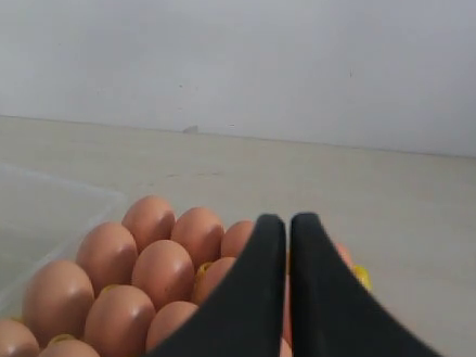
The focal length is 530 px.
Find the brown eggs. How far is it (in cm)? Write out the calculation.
Position in the image: (159, 273)
Edge pixels: (142, 251), (189, 298)
Apparent size = sqrt((189 - 142)^2 + (298 - 251)^2) = 66 px
Real size: about 4.6 cm
Depth = focal length * real size / apparent size = 530 * 4.6 / 66 = 36.9 cm
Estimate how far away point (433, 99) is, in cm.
68.5
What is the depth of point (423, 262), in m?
0.496
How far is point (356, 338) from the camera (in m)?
0.070
